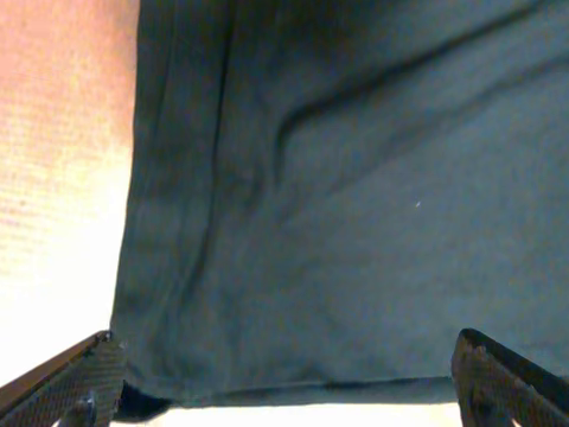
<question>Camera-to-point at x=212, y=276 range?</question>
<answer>202 millimetres</answer>
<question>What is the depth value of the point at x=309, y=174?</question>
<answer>199 millimetres</answer>
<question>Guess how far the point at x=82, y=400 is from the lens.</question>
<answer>78 millimetres</answer>
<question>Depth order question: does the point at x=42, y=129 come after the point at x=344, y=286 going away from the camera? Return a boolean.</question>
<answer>false</answer>
